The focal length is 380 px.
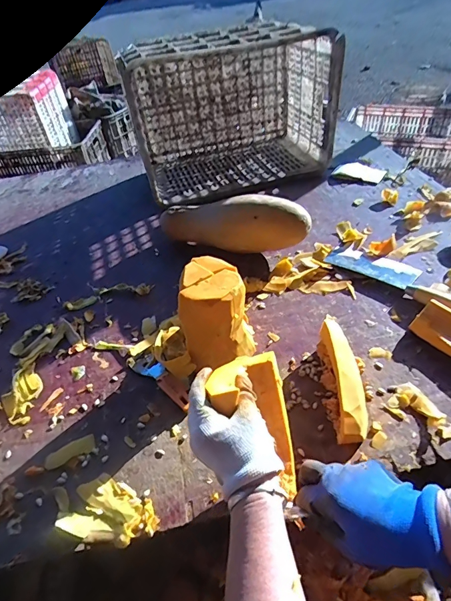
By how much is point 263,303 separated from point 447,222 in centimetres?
47.2

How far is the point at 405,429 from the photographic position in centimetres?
53.1

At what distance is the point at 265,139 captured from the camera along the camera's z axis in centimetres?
131.2

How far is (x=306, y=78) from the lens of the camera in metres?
1.074

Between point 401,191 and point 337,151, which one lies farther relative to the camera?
point 337,151

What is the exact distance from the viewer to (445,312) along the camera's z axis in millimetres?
622

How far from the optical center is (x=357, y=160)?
1122 millimetres

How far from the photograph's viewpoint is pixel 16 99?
1.664 metres

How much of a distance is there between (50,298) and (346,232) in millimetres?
669

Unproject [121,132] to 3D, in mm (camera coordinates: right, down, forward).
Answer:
(-584, -943, 2103)

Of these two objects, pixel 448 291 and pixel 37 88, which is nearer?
pixel 448 291

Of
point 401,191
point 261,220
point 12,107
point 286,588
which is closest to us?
point 286,588

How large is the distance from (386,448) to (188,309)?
1.096ft

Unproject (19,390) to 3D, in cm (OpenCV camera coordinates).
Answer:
(-34.4, 15.1, 62.5)

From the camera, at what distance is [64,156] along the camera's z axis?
1.789 metres

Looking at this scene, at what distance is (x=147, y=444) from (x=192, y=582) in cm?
22.7

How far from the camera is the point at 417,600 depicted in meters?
0.448

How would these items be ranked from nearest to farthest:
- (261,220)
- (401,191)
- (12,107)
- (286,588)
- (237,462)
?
(286,588)
(237,462)
(261,220)
(401,191)
(12,107)

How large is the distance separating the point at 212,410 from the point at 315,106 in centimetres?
99.8

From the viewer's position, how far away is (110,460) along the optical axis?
53.6 centimetres

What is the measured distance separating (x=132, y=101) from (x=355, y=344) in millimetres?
757

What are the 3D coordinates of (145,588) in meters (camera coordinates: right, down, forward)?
(-0.125, 0.453, 0.589)
